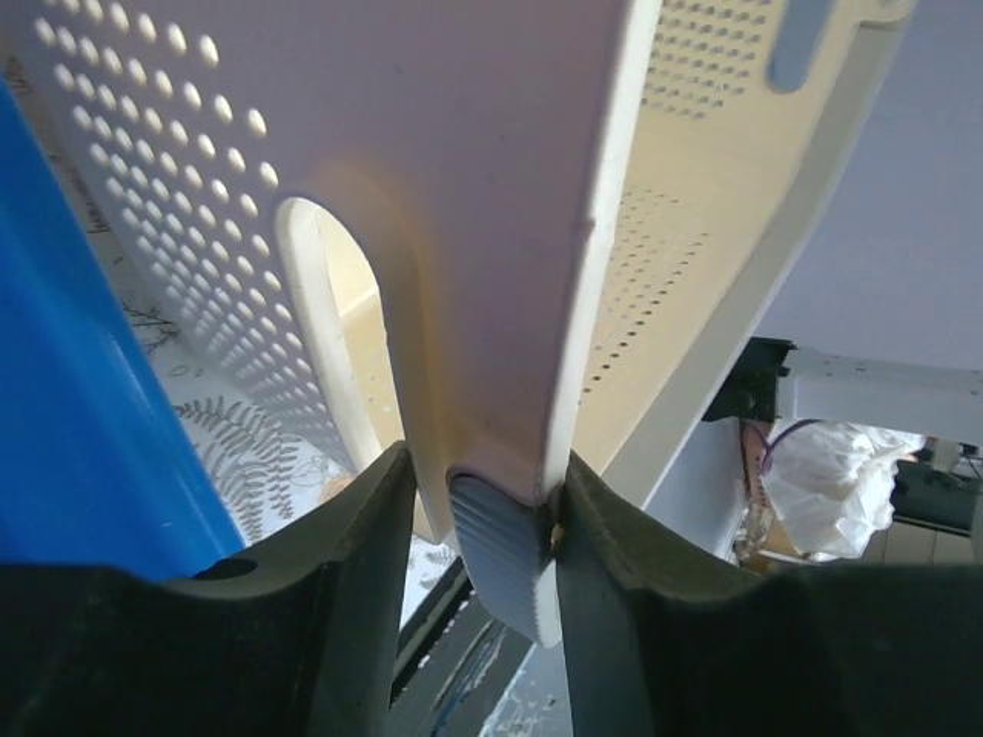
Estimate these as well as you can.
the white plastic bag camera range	99 centimeters.
